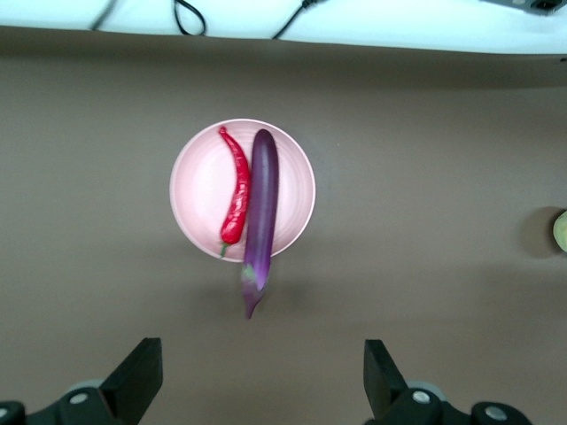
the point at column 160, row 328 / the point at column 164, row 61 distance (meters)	0.381
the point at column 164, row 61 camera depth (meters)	0.484
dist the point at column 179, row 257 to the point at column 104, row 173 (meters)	0.157
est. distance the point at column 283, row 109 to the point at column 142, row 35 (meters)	0.224
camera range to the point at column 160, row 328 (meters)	0.491
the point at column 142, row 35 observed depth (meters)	0.481
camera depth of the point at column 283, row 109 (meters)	0.499
